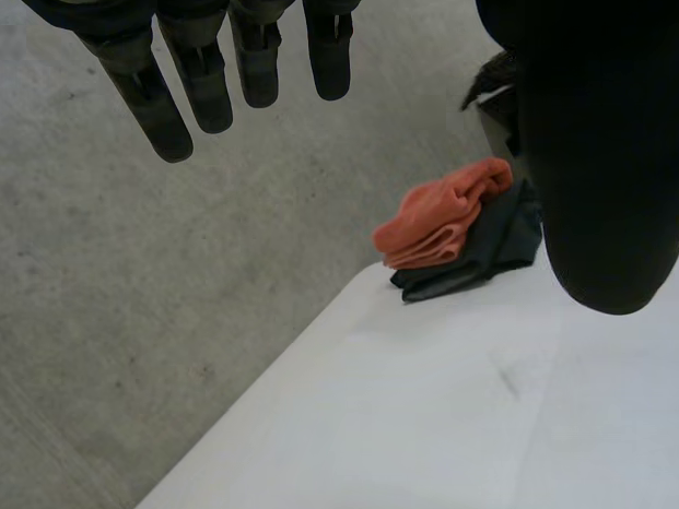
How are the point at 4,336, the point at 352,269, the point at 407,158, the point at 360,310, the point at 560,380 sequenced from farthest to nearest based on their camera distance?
the point at 407,158 > the point at 352,269 > the point at 360,310 > the point at 4,336 > the point at 560,380

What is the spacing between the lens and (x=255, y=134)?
0.918 metres

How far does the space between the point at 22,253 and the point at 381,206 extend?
2.542 ft

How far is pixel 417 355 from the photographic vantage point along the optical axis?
1.685 feet

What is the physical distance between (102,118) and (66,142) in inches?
2.99

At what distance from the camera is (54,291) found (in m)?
0.609

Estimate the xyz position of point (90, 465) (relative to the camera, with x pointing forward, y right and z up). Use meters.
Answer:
(0.585, -0.342, -0.291)

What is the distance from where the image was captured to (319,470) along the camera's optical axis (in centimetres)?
42.6

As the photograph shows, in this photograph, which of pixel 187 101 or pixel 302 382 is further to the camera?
pixel 187 101

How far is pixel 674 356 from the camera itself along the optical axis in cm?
30.3

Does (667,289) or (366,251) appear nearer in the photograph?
(667,289)

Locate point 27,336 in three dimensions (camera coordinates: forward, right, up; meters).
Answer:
(0.577, -0.421, -0.112)

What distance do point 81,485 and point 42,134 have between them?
0.511 m

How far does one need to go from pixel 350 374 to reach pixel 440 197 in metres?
0.270

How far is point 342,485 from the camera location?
38.6 cm

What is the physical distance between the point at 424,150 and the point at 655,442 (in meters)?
1.162

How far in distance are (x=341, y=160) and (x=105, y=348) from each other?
678mm

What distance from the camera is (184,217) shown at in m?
0.765

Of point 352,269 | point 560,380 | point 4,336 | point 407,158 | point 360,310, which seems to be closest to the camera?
point 560,380

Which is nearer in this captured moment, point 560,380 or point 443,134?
point 560,380

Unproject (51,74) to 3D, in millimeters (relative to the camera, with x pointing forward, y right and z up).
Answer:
(680, -457, 286)

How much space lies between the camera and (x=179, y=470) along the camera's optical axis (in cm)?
62.5

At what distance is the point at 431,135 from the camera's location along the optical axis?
1377 mm
